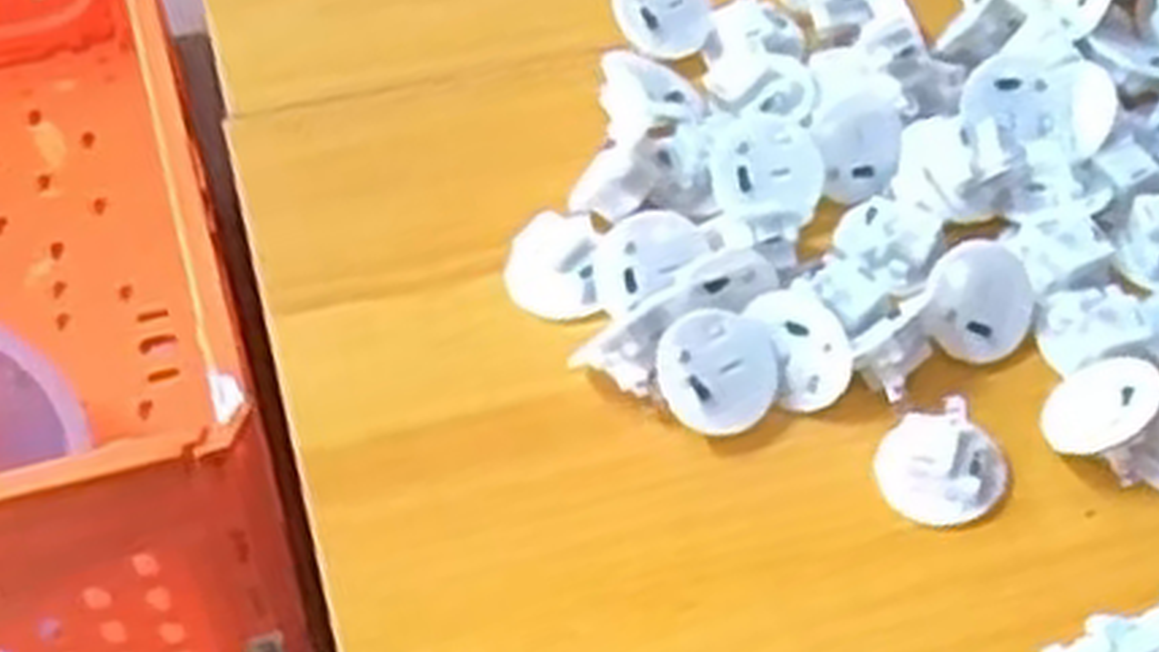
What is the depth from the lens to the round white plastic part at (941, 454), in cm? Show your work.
Opposite edges: (904, 414), (984, 518)
Actual size across the line of sight ≈ 3.4 cm
Size in pixels = sqrt((984 - 904)^2 + (518 - 414)^2) = 131 px
Focal length ≈ 1660 px
Distance from the camera = focal length * actual size / size in pixels = 1660 * 3.4 / 131 = 43.1 cm
